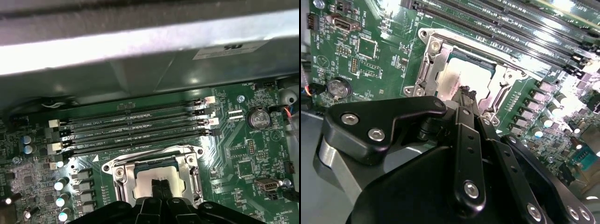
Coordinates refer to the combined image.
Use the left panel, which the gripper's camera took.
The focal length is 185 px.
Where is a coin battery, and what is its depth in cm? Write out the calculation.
Position in the image: (260, 119)
Opposite edges: (246, 119), (270, 119)
Size in the image = 270 − 246 = 24 px
Real size ≈ 2.3 cm
Distance = focal length × real size ÷ size in the image = 185 × 2.3 ÷ 24 = 17.7 cm
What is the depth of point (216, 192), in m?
0.19
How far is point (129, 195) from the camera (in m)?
0.17
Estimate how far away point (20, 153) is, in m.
0.17
